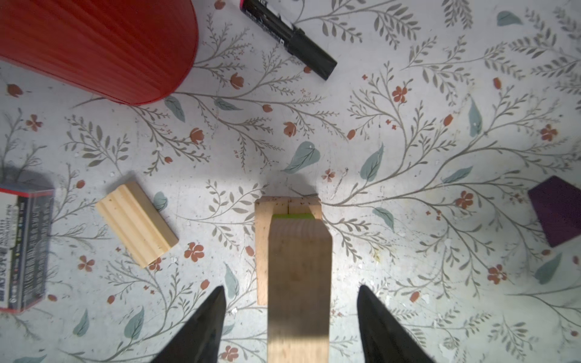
Input: Suppose the image were accidentally flipped top-to-bottom. On which side of centre would the pale grooved wood block at (x=128, y=210) then be, right or left?
Output: left
Input: Which gripper side, right or left, should face the pale grooved wood block at (x=128, y=210) for a sideways push, as the camera sees it?
Output: left
